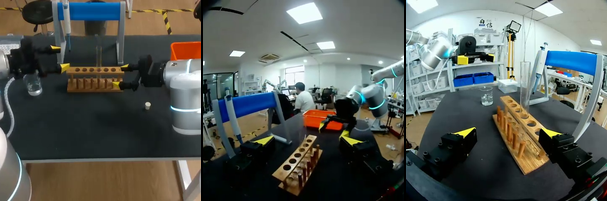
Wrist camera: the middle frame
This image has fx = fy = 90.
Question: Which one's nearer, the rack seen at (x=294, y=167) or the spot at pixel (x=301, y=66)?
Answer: the rack seen at (x=294, y=167)

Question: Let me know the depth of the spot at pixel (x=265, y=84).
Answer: 274.8 centimetres

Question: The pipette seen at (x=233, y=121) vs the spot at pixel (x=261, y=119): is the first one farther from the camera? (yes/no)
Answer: no

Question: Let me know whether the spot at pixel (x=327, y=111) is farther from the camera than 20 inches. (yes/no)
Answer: yes

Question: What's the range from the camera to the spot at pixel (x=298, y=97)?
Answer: 198.9 centimetres

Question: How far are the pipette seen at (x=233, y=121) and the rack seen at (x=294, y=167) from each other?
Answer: 21.4 centimetres

